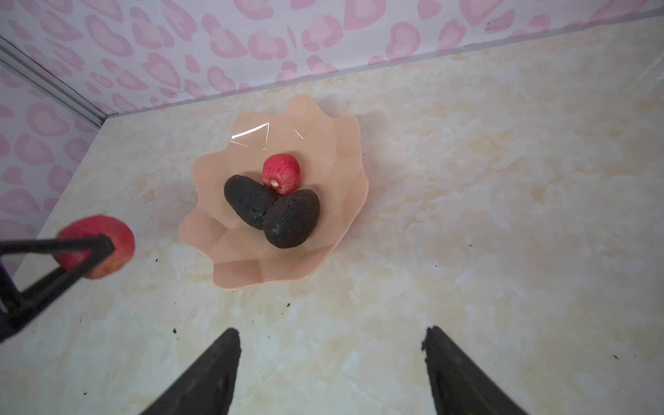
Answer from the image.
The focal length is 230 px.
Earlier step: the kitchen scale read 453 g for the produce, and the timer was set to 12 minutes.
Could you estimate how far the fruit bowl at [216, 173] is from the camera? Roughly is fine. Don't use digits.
Thirty-four centimetres
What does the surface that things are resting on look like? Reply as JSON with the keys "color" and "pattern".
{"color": "cream", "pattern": "marble-like"}
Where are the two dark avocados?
They are in the peach-coloured bowl, next to a red fruit.
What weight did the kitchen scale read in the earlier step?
The kitchen scale read 453 g.
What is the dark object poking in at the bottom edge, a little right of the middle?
a gripper finger
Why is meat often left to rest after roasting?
Resting lets the juices settle, so less of them run out when the meat is cut.
